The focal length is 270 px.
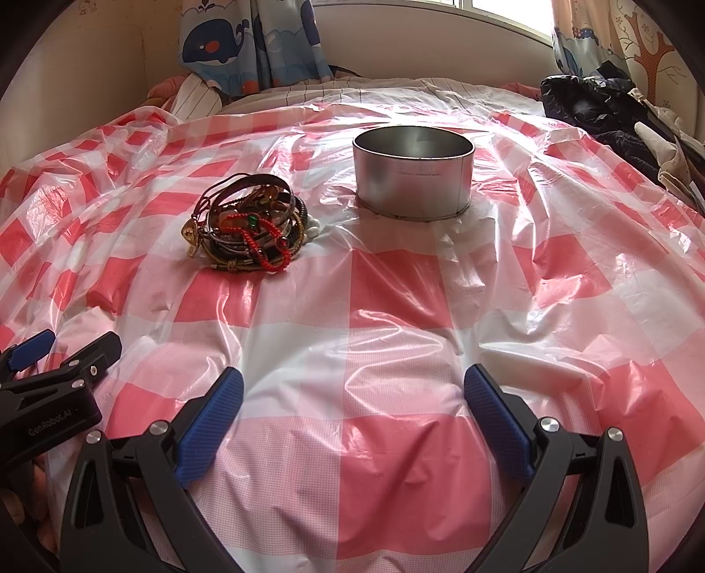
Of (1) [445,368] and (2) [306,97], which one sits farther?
(2) [306,97]

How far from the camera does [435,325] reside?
0.132 m

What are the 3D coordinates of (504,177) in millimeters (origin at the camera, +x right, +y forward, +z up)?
(149, 220, 116)

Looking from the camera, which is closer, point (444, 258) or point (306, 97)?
point (444, 258)

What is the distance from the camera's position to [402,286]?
0.151 metres

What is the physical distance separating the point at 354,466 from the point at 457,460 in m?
0.037

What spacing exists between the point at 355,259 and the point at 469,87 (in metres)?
0.959

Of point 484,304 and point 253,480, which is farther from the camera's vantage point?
point 484,304

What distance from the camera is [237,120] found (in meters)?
0.457

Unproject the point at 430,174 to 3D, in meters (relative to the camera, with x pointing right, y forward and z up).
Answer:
(0.051, 0.162, 0.080)

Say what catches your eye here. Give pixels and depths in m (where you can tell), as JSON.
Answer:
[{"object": "shiny plastic sheet", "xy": [396, 308], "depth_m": 0.142}, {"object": "window", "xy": [506, 6]}]

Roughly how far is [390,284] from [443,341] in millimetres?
45

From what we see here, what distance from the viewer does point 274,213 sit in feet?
0.600

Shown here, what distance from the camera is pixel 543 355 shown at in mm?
103

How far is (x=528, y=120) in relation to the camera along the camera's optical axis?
402 millimetres

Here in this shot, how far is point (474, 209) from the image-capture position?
18.7 centimetres

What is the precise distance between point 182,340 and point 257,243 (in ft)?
0.255

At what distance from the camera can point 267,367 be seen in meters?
0.119
